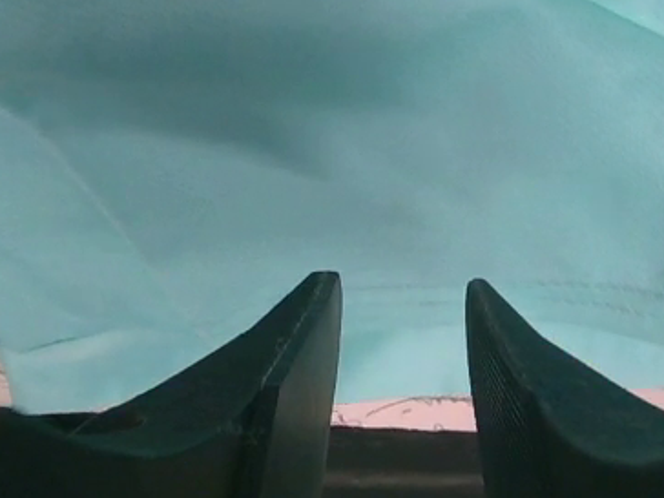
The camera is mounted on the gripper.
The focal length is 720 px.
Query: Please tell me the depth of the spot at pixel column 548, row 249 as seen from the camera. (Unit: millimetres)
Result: 197 millimetres.
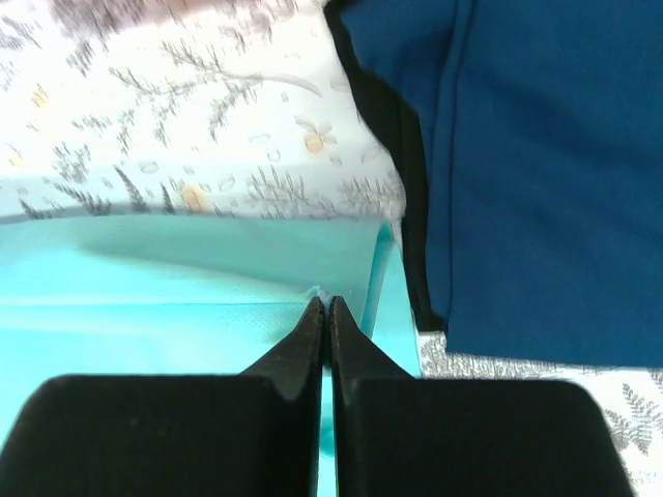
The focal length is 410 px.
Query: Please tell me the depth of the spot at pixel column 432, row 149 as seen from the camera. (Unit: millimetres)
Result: 175 millimetres.
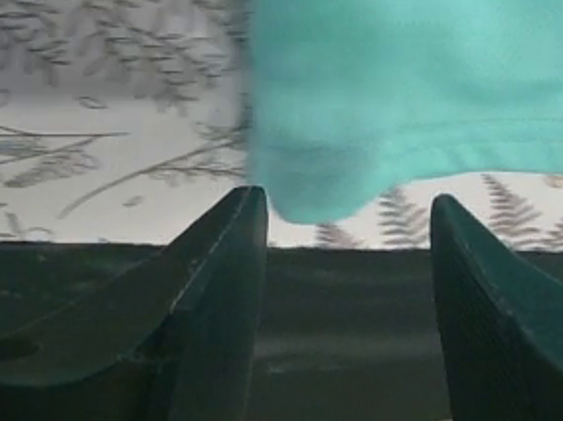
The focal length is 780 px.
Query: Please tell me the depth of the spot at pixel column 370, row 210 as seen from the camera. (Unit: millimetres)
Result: 213 millimetres.
